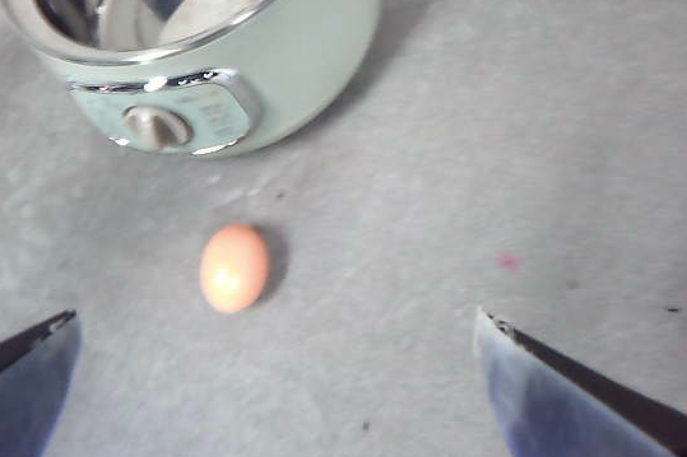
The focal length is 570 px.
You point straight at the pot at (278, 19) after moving 0.01 m to the left and 0.06 m up.
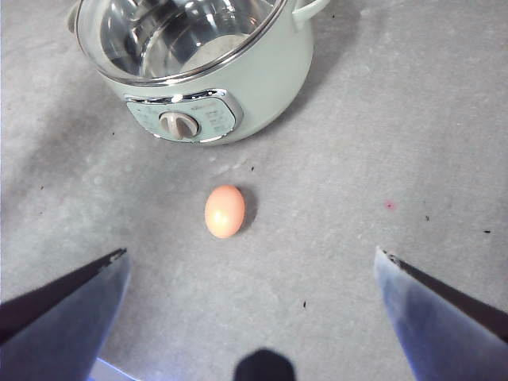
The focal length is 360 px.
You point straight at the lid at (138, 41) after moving 0.15 m to the left and 0.08 m up.
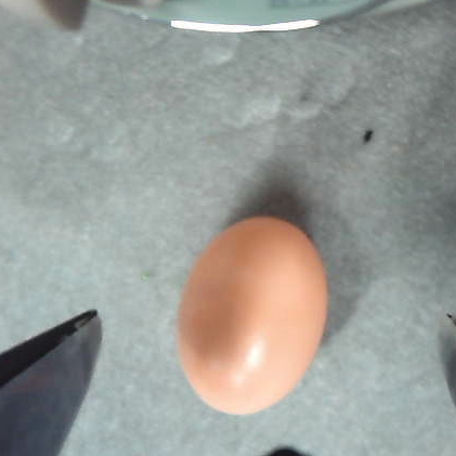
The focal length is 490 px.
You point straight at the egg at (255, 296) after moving 0.01 m to the left and 0.01 m up.
